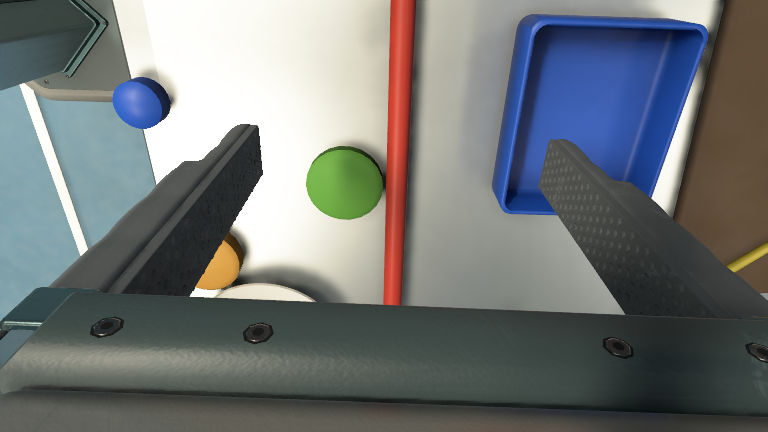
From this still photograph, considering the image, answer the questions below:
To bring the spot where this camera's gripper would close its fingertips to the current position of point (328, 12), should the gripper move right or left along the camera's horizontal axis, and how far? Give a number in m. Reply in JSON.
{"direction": "left", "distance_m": 0.039}

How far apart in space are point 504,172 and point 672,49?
0.112 m

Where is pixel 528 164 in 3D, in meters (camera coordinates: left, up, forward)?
(-0.092, 0.033, 0.287)

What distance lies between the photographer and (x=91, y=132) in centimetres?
116.8

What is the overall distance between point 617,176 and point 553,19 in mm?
119

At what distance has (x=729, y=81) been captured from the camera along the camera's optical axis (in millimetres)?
256

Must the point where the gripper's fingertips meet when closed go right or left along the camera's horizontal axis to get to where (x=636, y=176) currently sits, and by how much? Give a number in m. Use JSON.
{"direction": "right", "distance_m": 0.149}

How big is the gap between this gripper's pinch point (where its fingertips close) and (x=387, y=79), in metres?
0.080

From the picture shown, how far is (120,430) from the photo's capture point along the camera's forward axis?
56mm

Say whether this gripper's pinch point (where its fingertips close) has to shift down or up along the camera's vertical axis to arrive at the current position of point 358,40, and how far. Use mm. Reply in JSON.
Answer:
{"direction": "up", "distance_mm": 72}

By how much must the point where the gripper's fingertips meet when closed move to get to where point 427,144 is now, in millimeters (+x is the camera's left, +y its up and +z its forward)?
(-19, 18, 79)

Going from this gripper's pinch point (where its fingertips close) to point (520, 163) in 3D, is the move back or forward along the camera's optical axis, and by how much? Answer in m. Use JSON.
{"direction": "forward", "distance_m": 0.080}

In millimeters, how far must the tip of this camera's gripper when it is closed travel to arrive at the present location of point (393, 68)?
71

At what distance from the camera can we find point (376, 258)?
327 mm

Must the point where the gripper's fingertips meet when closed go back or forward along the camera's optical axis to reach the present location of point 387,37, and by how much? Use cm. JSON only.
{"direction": "forward", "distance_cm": 4.8}

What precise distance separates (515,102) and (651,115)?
89 mm

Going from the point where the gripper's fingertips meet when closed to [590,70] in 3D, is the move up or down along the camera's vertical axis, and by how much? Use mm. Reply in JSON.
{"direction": "up", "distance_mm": 56}

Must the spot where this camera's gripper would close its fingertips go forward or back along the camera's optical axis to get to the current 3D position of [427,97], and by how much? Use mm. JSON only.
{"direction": "forward", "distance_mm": 64}

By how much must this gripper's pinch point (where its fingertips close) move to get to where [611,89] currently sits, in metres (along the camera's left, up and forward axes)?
(-0.124, 0.047, 0.057)

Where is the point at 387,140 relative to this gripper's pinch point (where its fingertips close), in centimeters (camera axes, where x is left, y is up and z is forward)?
(0.7, 1.9, 6.9)
